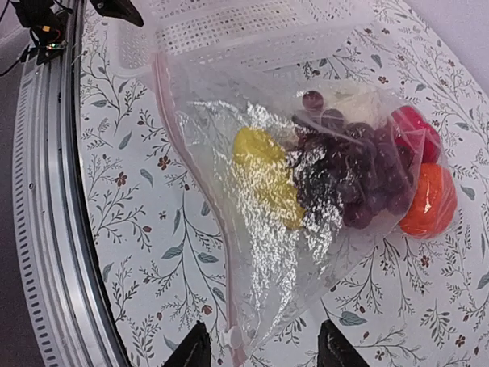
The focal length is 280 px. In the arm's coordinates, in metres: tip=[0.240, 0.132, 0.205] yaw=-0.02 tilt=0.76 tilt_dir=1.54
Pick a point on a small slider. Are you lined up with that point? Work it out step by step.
Small slider: pixel (235, 336)
Going straight down, the gripper lands at: (261, 300)
Gap right in the image ≈ -0.029 m
Gap up in the image ≈ -0.042 m
Image right, in the arm's axes = (cos(yaw), sin(yaw)) = (cos(-0.02), sin(-0.02)) = (1.000, -0.020)
Image up, in the arm's axes = (-sin(yaw), cos(yaw)) = (0.020, 1.000)
Move = gap right × image right + gap up × image up = -0.029 × (1.000, -0.020) + (-0.042) × (0.020, 1.000) = (-0.030, -0.041) m
Goal = tip + move = (0.240, 0.132) + (-0.030, -0.041) = (0.210, 0.091) m
Distance to move = √((-0.030)² + (-0.041)²) = 0.051 m
Lined up (within 0.02 m)? 0.051 ≥ 0.02, so no
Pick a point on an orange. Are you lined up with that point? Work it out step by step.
Orange: pixel (424, 203)
Going straight down, the gripper lands at: (261, 300)
Gap right in the image ≈ 0.153 m
Gap up in the image ≈ 0.078 m
Image right, in the arm's axes = (cos(yaw), sin(yaw)) = (cos(-0.02), sin(-0.02)) = (1.000, -0.020)
Image up, in the arm's axes = (-sin(yaw), cos(yaw)) = (0.020, 1.000)
Move = gap right × image right + gap up × image up = 0.153 × (1.000, -0.020) + 0.078 × (0.020, 1.000) = (0.155, 0.075) m
Goal = tip + move = (0.240, 0.132) + (0.155, 0.075) = (0.395, 0.207) m
Distance to move = √(0.155² + 0.075²) = 0.172 m
Lined up (within 0.02 m)? 0.172 ≥ 0.02, so no
